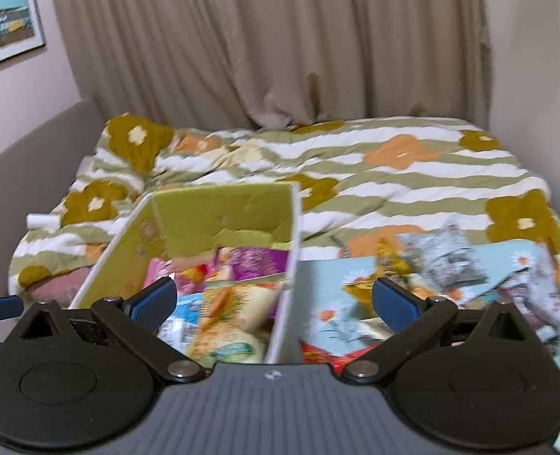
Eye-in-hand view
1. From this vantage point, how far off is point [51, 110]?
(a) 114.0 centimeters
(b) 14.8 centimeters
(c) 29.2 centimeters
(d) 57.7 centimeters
(a)
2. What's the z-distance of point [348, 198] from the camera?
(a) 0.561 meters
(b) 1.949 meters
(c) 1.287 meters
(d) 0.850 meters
(d)
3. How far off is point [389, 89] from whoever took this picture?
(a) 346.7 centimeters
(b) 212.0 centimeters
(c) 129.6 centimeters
(c)
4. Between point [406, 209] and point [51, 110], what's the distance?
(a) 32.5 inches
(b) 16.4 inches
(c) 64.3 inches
(c)
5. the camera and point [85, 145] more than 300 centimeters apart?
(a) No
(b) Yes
(a)
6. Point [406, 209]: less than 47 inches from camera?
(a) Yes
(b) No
(a)
